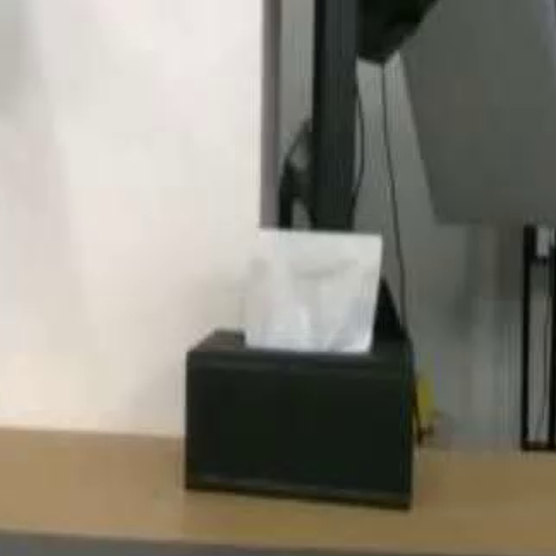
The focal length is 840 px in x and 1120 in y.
Q1. Give me a length estimate for the black tissue box.
A1. Maybe 19.4 centimeters.

Q2. distance from camera to the black tissue box?
A2. The depth is 72.7 centimeters.

